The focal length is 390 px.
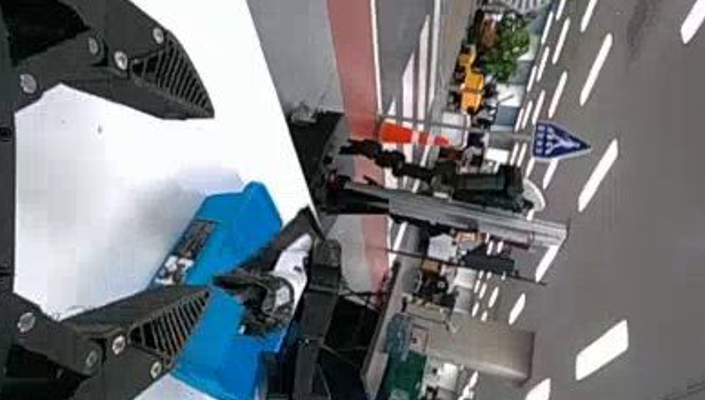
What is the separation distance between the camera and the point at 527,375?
6559 mm

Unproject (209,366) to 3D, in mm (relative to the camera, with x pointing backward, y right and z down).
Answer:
(-598, -220, 257)

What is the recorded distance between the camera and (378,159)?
80.58 inches

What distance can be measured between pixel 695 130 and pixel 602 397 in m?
2.650

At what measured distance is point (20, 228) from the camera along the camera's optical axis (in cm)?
30.2

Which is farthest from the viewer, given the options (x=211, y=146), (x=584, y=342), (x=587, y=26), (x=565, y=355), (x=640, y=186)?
(x=587, y=26)

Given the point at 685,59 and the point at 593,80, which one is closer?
the point at 685,59

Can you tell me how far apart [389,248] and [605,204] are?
2.979 metres

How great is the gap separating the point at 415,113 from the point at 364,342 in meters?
4.113

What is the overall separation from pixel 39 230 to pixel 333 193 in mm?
1855

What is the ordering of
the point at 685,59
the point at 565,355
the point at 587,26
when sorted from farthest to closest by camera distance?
the point at 587,26 > the point at 565,355 > the point at 685,59

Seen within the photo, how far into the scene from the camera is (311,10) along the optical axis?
7.552 feet

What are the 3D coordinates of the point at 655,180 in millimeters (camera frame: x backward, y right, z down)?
(-3813, 2918, -185)

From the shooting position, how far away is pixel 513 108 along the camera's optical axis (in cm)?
1182.6

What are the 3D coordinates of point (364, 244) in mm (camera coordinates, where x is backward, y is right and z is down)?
(-4765, 139, 539)

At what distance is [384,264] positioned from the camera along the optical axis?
20.221 feet

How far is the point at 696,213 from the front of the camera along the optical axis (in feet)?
9.959

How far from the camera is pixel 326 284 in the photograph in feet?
0.956

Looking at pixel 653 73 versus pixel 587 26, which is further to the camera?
pixel 587 26

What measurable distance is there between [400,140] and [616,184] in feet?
9.210

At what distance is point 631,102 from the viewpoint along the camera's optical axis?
484.4cm

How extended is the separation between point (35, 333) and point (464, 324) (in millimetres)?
7908

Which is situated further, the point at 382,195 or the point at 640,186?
the point at 640,186
